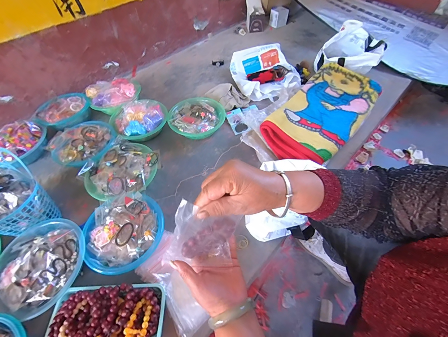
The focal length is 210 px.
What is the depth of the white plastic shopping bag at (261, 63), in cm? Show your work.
Endpoints: (241, 50), (273, 101)
Real size ≈ 31.2 cm
Size in pixels = √((273 - 241)² + (101 - 50)²) = 60 px
Depth = focal length · real size / size in pixels = 210 · 31.2 / 60 = 109.2 cm
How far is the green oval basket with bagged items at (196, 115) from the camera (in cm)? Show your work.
Endpoints: (167, 118), (225, 118)
Real size ≈ 25.2 cm
Size in pixels = 225 - 167 = 58 px
Depth = focal length · real size / size in pixels = 210 · 25.2 / 58 = 91.2 cm
